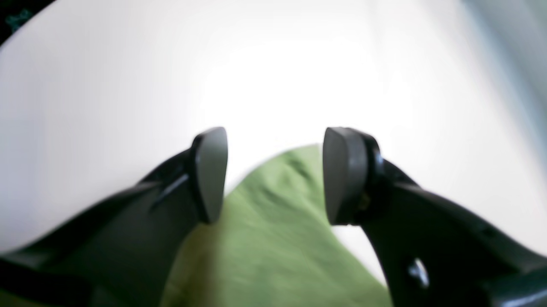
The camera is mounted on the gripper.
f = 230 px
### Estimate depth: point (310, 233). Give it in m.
0.254 meters

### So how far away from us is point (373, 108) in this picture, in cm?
31.1 centimeters

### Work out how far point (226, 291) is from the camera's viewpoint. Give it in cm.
21.8 centimeters

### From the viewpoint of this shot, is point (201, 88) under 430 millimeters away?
yes

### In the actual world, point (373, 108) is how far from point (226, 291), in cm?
27.6 centimeters

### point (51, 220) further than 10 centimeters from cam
yes

